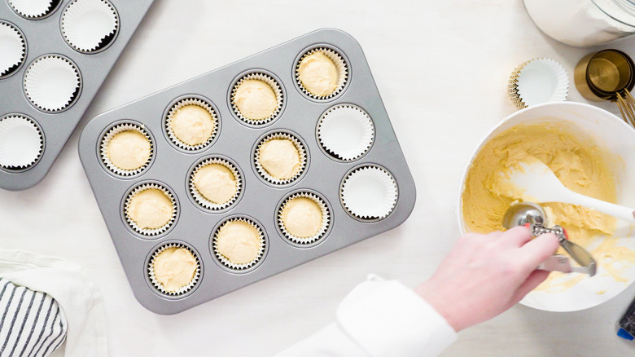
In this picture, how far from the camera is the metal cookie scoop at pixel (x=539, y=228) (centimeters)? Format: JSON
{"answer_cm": 66.5}

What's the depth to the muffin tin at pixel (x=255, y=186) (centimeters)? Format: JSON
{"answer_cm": 72.8}

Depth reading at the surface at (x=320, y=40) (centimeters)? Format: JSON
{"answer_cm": 72.5}

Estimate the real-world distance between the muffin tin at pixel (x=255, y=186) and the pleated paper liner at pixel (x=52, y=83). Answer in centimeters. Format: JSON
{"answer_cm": 28.5}

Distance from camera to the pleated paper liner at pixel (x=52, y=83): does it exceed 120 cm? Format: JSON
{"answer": false}

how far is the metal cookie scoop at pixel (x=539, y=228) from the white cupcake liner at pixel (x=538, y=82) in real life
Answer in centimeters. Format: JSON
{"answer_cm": 21.5}

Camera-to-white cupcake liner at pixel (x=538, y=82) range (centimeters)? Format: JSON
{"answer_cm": 77.7}

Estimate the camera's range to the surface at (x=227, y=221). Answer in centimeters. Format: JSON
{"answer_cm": 73.4}

